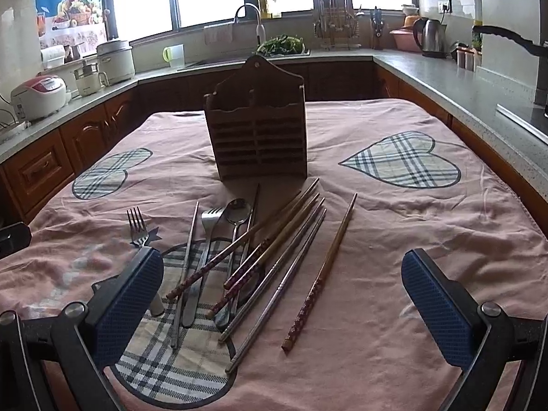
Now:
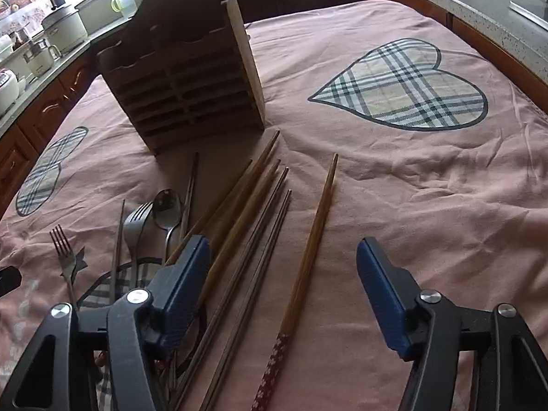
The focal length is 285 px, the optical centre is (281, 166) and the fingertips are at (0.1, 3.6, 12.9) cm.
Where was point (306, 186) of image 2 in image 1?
[335, 209]
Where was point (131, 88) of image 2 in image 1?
[224, 127]
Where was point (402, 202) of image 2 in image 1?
[394, 222]
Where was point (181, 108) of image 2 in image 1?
[254, 150]
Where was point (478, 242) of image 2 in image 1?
[439, 242]
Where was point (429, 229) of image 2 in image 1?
[409, 233]
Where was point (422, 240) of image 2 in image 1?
[404, 238]
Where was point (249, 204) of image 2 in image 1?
[298, 215]
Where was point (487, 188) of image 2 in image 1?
[449, 219]
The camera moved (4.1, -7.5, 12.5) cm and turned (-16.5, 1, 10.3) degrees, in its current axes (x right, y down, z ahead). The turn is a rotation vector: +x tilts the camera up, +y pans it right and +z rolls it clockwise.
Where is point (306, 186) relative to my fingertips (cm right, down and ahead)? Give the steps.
Match in image 1: (335, 209)
Lens distortion: small
Without the rotation = (335, 209) rotated by (16.5, -1, -10.3) degrees = (329, 117)
Parallax in y = 117 - 186 = -69 px
Pixels from centre = 117 - 166 = -49 px
Depth = (focal length × move down - pixels from centre × move ahead) / parallax = (285 × (-7.5) - (-49) × 12.5) / (-69) = (-2137.5 - (-612.5)) / (-69) = -1525 / (-69) = 22.1 cm
Right of the camera = (x - centre x) × depth / focal length = (306 - 281) × 22.1 / 285 = 1.9 cm
Down from the camera = (y - centre y) × depth / focal length = (186 - 166) × 22.1 / 285 = 1.6 cm
Offset = (right, down, depth) - fingertips = (1.9, 1.6, 22.1) - (0.1, 3.6, 12.9) = (1.8, -2.0, 9.2) cm
Is that point where the fingertips would close? no
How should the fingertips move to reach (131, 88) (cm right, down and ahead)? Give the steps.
Match in image 1: (224, 127)
Lens distortion: too large to triangulate
Depth by eye ≈ 25.2 cm
Right of the camera ≈ -15.2 cm
Down from the camera ≈ -7.9 cm
Offset = (right, down, depth) - fingertips = (-15.2, -7.9, 25.2) - (0.1, 3.6, 12.9) = (-15.3, -11.5, 12.3) cm
Is that point where the fingertips would close? no
